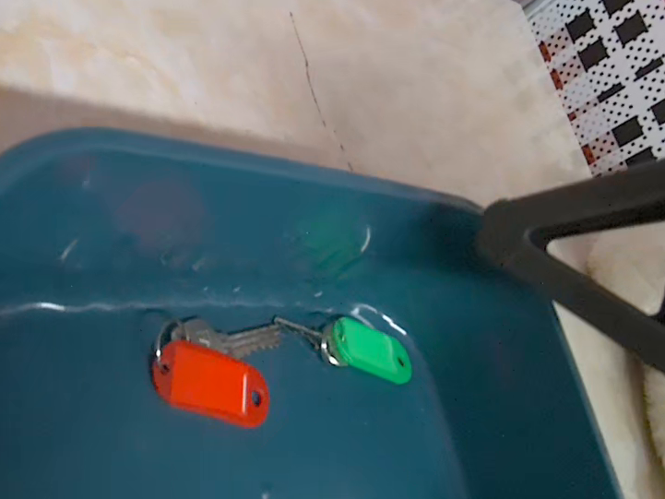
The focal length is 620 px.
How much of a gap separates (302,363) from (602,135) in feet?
1.765

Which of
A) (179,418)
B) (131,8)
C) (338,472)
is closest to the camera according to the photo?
(179,418)

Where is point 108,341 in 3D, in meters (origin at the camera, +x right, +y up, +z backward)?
(-0.072, -0.028, -0.188)

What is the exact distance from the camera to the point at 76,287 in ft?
0.597

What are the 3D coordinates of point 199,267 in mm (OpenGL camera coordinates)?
(-46, -6, -209)

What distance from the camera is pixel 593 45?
70.5cm

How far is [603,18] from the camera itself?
0.700 meters

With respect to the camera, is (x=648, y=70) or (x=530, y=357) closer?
(x=530, y=357)

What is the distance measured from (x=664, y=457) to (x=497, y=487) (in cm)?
23.8

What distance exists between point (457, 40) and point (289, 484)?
0.392 metres

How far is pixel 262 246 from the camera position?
0.708 feet

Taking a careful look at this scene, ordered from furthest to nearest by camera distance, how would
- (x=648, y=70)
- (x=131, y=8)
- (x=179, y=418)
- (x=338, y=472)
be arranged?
1. (x=648, y=70)
2. (x=131, y=8)
3. (x=338, y=472)
4. (x=179, y=418)

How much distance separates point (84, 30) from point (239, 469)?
16.9 cm

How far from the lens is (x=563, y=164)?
1.922 ft

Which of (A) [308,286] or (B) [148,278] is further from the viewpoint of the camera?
(A) [308,286]

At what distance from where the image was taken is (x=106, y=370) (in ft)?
0.603

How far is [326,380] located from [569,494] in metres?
0.104

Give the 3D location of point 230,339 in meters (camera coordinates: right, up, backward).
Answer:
(-0.039, -0.032, -0.225)

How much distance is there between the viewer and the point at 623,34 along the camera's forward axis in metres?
0.690

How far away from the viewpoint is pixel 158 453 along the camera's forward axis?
7.29 inches

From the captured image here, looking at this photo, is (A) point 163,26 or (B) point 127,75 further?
(A) point 163,26

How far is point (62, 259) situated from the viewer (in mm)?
168

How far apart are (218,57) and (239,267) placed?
12.0 centimetres
